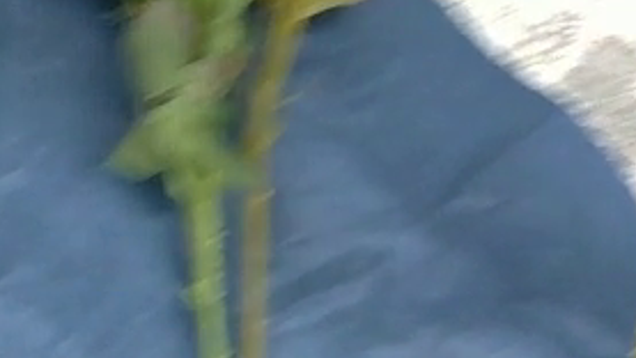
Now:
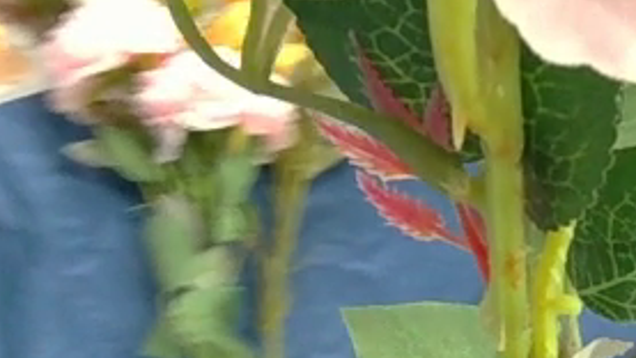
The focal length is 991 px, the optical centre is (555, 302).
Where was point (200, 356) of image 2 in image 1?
[180, 169]
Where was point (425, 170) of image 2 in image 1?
moved
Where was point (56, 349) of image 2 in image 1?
[14, 142]
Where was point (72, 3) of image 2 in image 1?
out of view
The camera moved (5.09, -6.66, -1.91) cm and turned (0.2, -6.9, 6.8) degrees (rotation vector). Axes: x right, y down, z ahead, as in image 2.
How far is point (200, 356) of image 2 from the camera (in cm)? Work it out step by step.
In image 1: (180, 169)
Lens distortion: small
Corrected for the turn = (180, 169) rotated by (-0.2, 6.9, -6.8) degrees = (299, 214)
Shift in y = 214 - 356 = -142 px
Pixels from centre = 214 - 302 = -88 px
Depth = (focal length * move down - pixels from centre * move ahead) / shift = (991 * (-6.66) - (-88) * (-1.91)) / (-142) = (-6600.06 - 168.08) / (-142) = -6768.14 / (-142) = 47.7 cm
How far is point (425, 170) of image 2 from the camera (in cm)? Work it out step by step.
In image 1: it moved, so can't triangulate
Depth ~ 10.4 cm
